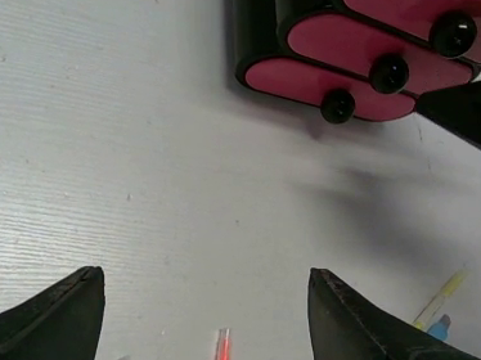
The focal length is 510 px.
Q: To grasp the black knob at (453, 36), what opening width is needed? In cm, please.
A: 2.8 cm
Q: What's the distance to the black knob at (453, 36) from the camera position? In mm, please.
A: 335 mm
